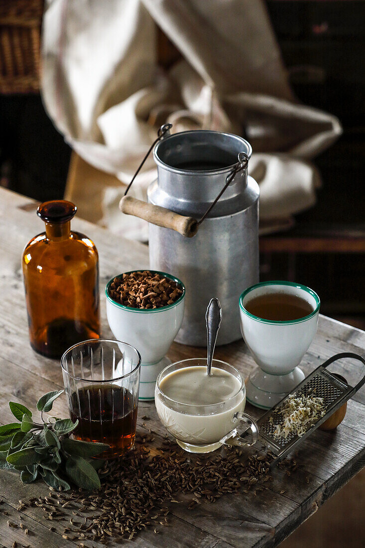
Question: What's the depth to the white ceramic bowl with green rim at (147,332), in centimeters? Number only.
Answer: 103.3

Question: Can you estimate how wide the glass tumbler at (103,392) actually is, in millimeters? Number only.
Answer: 71

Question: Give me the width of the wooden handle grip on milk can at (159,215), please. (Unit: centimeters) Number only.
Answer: 1.9

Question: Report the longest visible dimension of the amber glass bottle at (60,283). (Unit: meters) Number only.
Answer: 0.173

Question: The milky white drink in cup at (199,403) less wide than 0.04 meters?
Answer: No

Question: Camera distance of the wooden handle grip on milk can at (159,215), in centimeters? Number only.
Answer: 105.8

